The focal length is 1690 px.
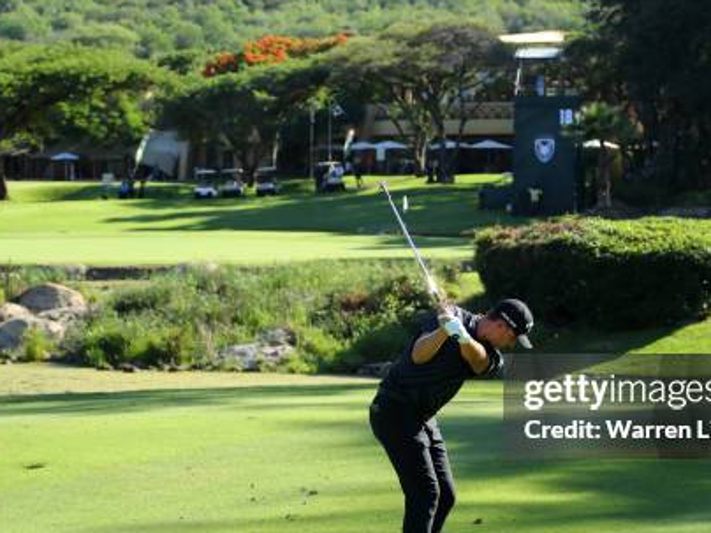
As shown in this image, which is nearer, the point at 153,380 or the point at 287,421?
the point at 287,421

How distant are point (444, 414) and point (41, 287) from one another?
18.6m

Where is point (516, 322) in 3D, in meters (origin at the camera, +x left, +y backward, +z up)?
(-0.89, -9.26, -0.31)

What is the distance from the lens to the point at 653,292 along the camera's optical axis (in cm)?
2918

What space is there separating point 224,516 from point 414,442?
3.80 m

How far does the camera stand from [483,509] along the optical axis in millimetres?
12978

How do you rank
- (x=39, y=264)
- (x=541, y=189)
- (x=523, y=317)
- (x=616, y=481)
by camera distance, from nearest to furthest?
(x=523, y=317) < (x=616, y=481) < (x=39, y=264) < (x=541, y=189)

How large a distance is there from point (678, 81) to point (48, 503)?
57959mm

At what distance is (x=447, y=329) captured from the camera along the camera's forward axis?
899 centimetres

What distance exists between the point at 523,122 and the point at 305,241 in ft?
45.0

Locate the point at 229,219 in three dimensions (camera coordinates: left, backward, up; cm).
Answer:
(549, -7386, 207)

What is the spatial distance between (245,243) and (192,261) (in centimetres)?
1208

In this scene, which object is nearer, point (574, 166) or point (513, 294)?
point (513, 294)

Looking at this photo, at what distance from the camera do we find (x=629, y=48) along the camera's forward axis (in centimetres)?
7136

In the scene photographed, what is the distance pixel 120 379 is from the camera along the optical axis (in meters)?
29.7

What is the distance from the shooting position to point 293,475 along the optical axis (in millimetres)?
14541

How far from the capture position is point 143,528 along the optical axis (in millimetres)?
12460

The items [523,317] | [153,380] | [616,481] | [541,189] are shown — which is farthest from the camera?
[541,189]

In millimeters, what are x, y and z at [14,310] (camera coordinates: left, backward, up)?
(7081, -35285, -917)

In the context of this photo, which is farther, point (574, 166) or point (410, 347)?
point (574, 166)

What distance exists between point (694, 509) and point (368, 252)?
31.6 m

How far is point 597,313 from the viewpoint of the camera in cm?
2961

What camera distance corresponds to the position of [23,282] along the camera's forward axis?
37.0 meters
